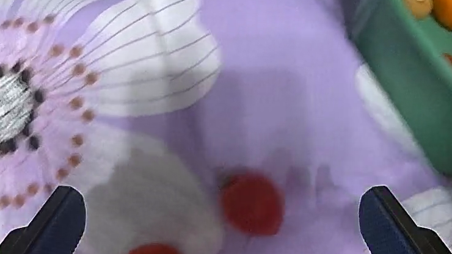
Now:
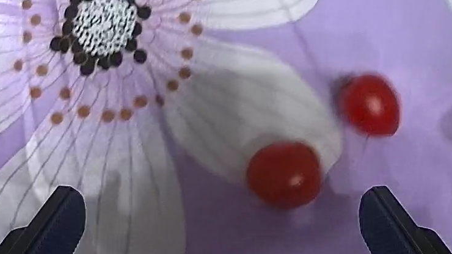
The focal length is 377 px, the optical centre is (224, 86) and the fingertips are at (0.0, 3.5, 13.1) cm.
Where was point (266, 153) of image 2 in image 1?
out of view
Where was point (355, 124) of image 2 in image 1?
[236, 223]
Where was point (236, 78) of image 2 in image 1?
[122, 169]
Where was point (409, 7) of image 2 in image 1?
[313, 91]
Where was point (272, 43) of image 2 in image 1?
[162, 131]
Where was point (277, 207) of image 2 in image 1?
out of view
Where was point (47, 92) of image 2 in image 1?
out of view
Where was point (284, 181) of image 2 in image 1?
out of view
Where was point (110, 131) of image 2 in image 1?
[7, 216]
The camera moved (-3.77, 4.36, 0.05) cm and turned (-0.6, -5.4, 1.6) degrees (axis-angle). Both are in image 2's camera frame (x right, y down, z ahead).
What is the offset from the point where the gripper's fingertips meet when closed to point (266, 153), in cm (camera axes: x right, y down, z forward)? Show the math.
In image 1: out of view, so can't triangulate
Depth by eye ≈ 14.5 cm
Right of the camera = (x - centre x) * depth / focal length = (266 - 224) * 14.5 / 377 = 1.6 cm
Down from the camera = (y - centre y) * depth / focal length = (153 - 86) * 14.5 / 377 = 2.6 cm
From the fingertips = (right, down, depth) - fingertips = (1.6, 2.6, 14.5) - (0.0, 3.5, 13.1) = (1.6, -0.9, 1.4) cm
Would the fingertips close on that exact spot? no
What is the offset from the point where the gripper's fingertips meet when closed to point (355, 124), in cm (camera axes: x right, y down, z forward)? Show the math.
In image 1: (236, 223)
Lens distortion: small
With the camera's turn undone = (236, 223) rotated by (0.6, 5.4, -1.6) degrees = (275, 219)
Shift in y = 219 - 124 = 95 px
Pixels from centre = 219 - 86 = 133 px
Depth = (focal length * move down - pixels from centre * move ahead) / shift = (377 * 4.36 - 133 * 0.05) / 95 = (1643.72 - 6.65) / 95 = 1637.07 / 95 = 17.2 cm
Right of the camera ≈ 6.3 cm
Down from the camera ≈ 1.8 cm
From the fingertips = (right, down, depth) - fingertips = (6.3, 1.8, 17.2) - (0.0, 3.5, 13.1) = (6.3, -1.7, 4.1) cm
Would the fingertips close on that exact spot? no
